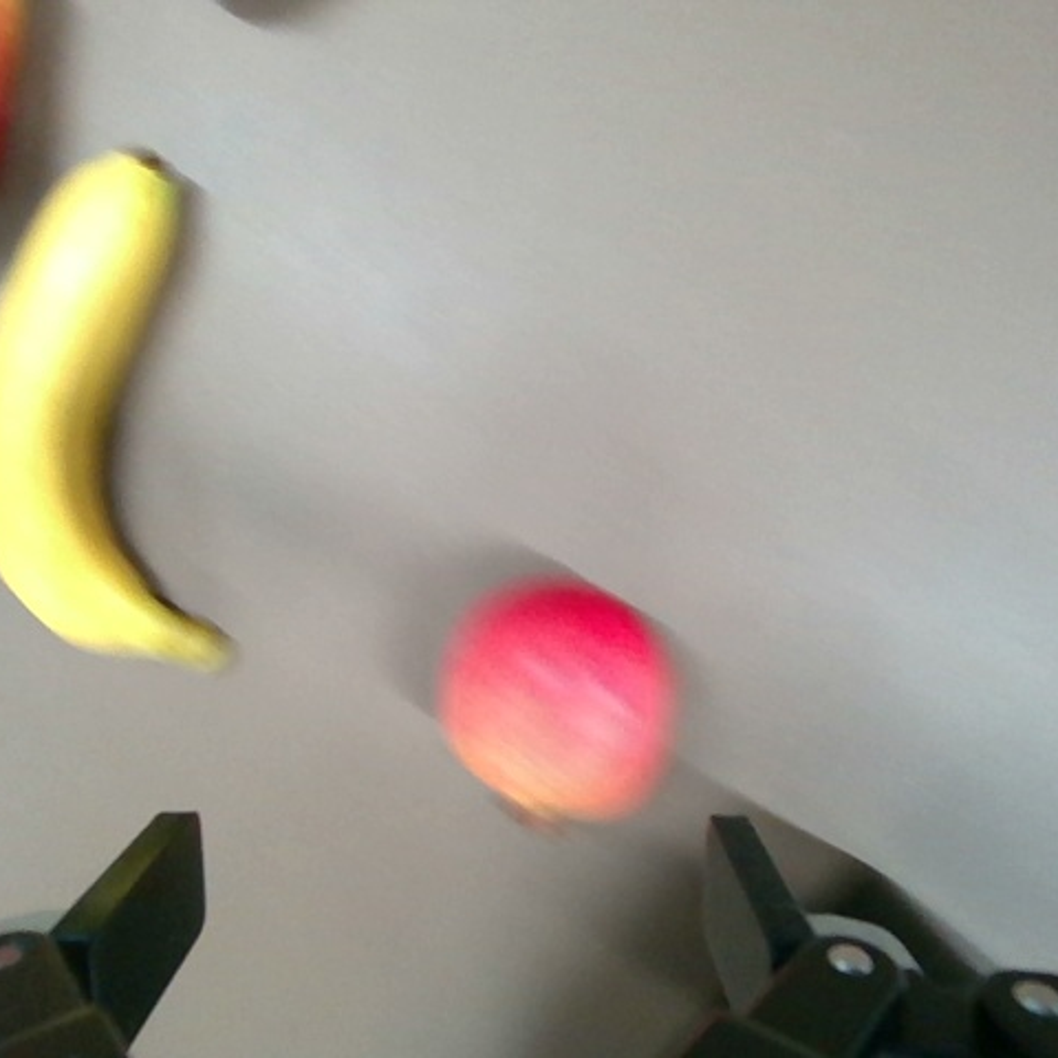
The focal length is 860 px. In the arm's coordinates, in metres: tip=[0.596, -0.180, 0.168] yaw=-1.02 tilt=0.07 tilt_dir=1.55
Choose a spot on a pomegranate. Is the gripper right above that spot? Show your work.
Pomegranate: pixel (556, 710)
Where the gripper would land: (495, 720)
Error right in the picture ~ 0.020 m
Error up in the picture ~ 0.004 m
Picture right, in the arm's axes = (cos(yaw), sin(yaw)) = (cos(-1.02), sin(-1.02)) = (0.523, -0.852)
Picture up, in the arm's axes = (-sin(yaw), cos(yaw)) = (0.852, 0.523)
Move = error right * picture right + error up * picture up = 0.020 * (0.523, -0.852) + 0.004 * (0.852, 0.523) = (0.014, -0.015) m
Target = tip + move = (0.596, -0.180) + (0.014, -0.015) = (0.610, -0.195) m
Length of the move = sqrt(0.014**2 + (-0.015)**2) = 0.021 m
Lined up (within 0.02 m)? 0.021 >= 0.02, so no
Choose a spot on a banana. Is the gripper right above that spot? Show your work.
Banana: pixel (71, 309)
Where the gripper would land: (495, 720)
Error right in the picture ~ -0.150 m
Error up in the picture ~ 0.140 m
Picture right, in the arm's axes = (cos(yaw), sin(yaw)) = (cos(-1.02), sin(-1.02)) = (0.523, -0.852)
Picture up, in the arm's axes = (-sin(yaw), cos(yaw)) = (0.852, 0.523)
Move = error right * picture right + error up * picture up = -0.150 * (0.523, -0.852) + 0.140 * (0.852, 0.523) = (0.041, 0.201) m
Target = tip + move = (0.596, -0.180) + (0.041, 0.201) = (0.637, 0.021) m
Length of the move = sqrt(0.041**2 + 0.201**2) = 0.205 m
Lined up (within 0.02 m)? 0.205 >= 0.02, so no
